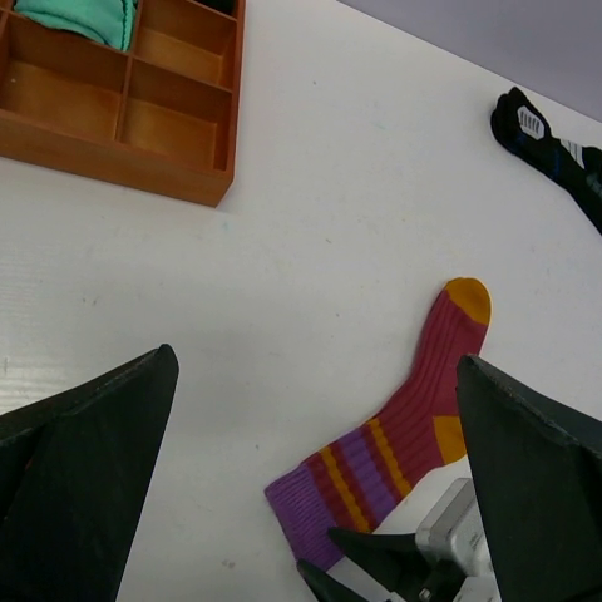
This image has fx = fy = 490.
Q1. How much further along its pointing direction must the tool tip go to reach the level of the sock at (354, 482)? Answer in centimetres. Return JSON.
A1. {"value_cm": 6.4}

Q2. Where is the sock at (354, 482) left-right relative to the gripper fingers, and how far? Answer in centimetres. Return JSON. Count right as positive.
A2. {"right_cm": 2.2}

Q3. How big is the sideways gap from the hand to the wooden tray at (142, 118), and which way? Answer in centimetres. Return JSON. Count right as positive.
A3. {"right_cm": -16.2}

Q4. If the end effector travels 10 centimetres straight along where it's pointed, does it stop short of the wooden tray? Return JSON.
A4. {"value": true}

